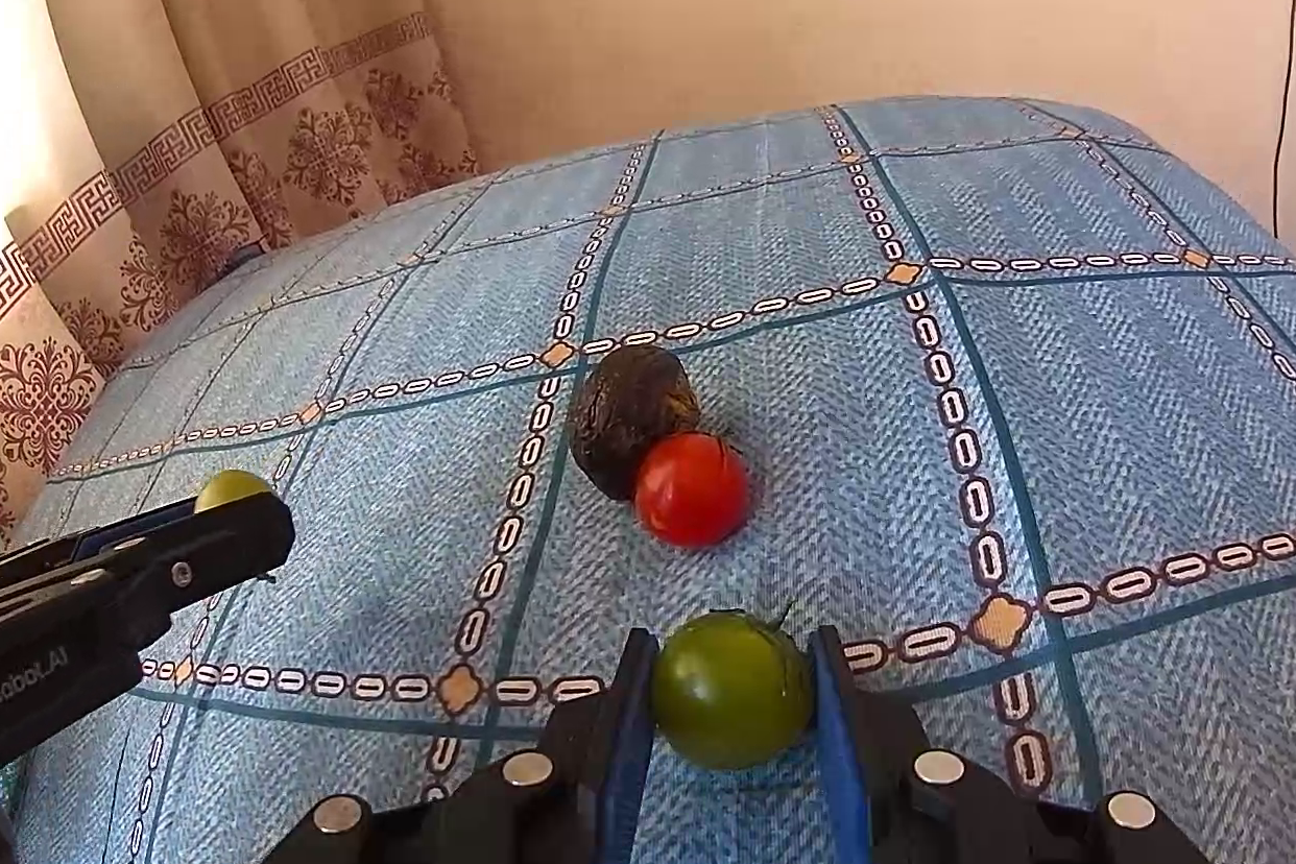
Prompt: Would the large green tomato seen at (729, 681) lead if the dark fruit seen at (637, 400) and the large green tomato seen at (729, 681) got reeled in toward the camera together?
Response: yes

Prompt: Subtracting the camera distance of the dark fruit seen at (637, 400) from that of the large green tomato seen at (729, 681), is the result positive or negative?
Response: negative

